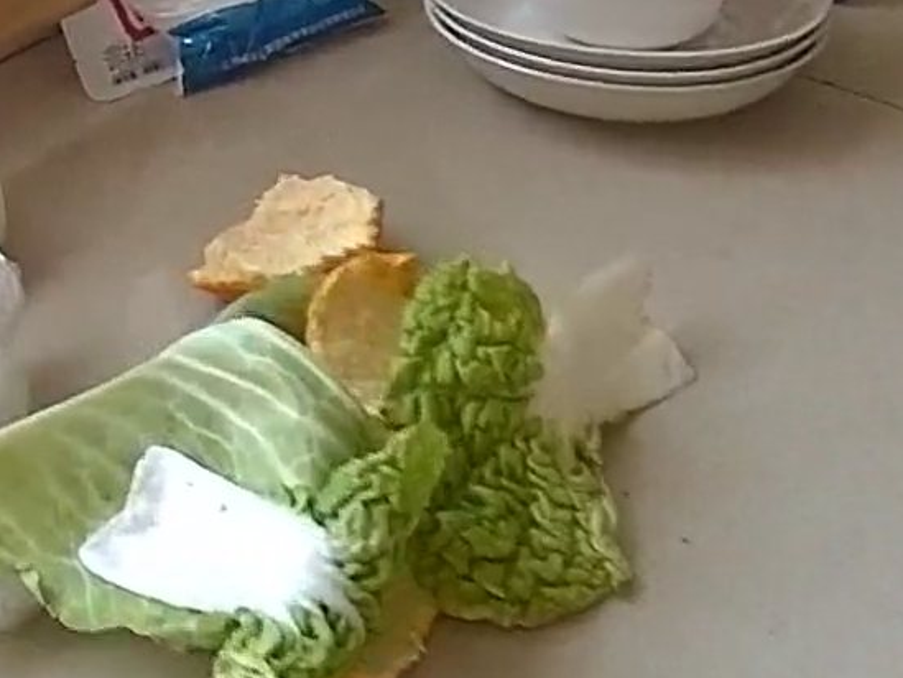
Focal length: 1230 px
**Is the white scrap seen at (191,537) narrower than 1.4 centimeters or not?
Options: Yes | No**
No

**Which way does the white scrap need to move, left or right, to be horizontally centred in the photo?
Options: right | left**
right

